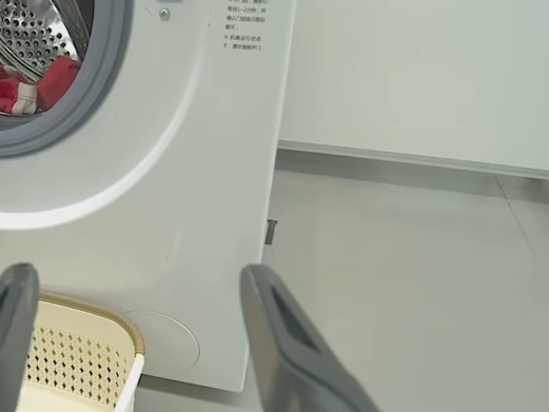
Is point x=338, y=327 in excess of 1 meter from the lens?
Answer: no
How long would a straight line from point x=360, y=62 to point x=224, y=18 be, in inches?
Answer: The distance is about 25.4 inches.
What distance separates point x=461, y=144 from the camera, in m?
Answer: Somewhere near 1.061 meters.
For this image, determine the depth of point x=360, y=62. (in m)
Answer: 0.983 meters.
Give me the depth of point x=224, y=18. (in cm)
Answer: Around 37.3 centimeters.
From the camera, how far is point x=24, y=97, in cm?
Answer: Approximately 49.1 centimeters.
